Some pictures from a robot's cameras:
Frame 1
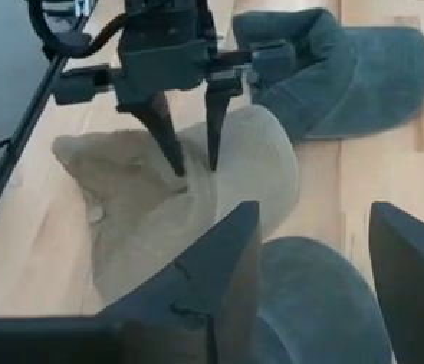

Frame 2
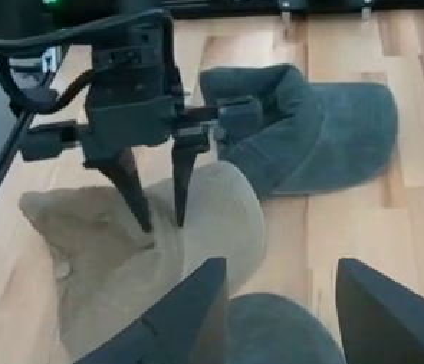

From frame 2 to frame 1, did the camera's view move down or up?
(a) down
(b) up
(a) down

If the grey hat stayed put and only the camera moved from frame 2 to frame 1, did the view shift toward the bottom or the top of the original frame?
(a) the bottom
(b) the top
(a) the bottom

